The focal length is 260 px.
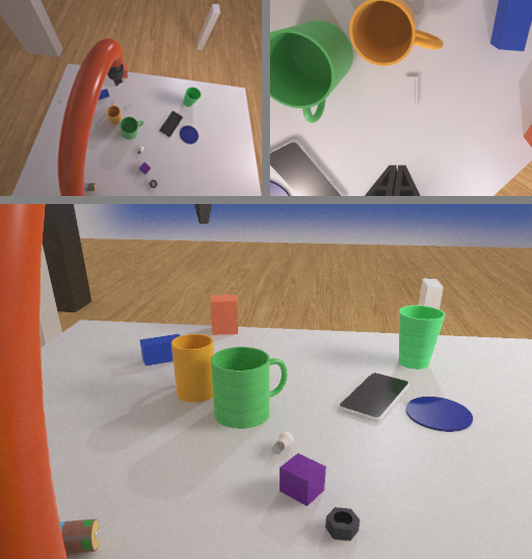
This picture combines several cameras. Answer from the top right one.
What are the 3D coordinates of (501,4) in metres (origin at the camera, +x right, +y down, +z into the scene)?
(0.129, -0.120, 0.334)

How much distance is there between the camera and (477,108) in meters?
0.40

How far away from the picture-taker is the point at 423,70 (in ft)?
1.27

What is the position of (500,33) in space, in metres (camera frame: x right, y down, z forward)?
(0.126, -0.082, 0.327)

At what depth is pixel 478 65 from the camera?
0.38 metres

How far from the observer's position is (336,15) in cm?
36.5

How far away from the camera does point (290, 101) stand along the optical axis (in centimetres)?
31.6

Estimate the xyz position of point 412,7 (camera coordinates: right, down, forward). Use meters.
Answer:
(0.016, -0.121, 0.355)

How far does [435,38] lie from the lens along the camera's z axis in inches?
12.93

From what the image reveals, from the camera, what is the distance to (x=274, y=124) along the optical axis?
43.2 cm

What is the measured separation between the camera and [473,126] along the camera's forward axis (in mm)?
416

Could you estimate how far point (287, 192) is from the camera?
48.3 centimetres
